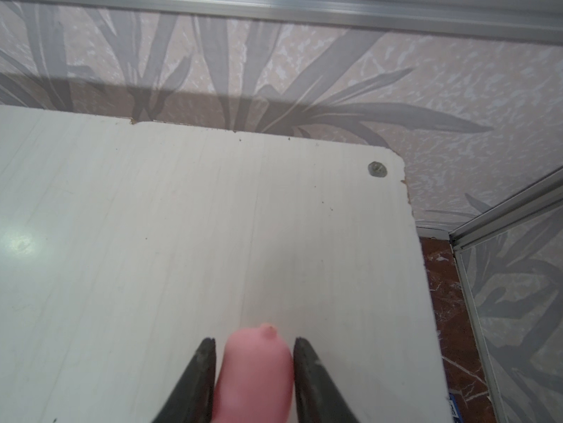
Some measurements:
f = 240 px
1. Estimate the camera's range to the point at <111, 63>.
I'd estimate 11.2 in.
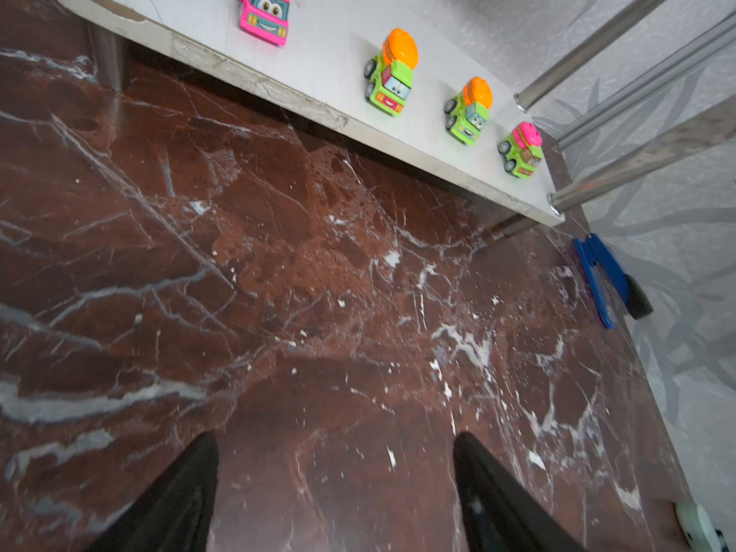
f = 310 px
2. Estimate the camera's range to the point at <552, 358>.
I'd estimate 16.5 in.
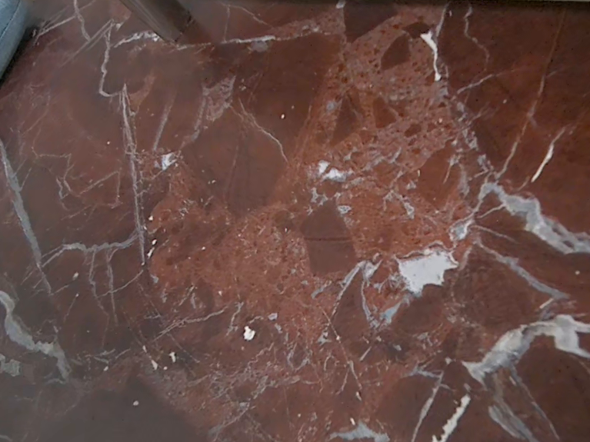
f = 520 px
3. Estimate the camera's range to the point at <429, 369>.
I'd estimate 6.4 in.
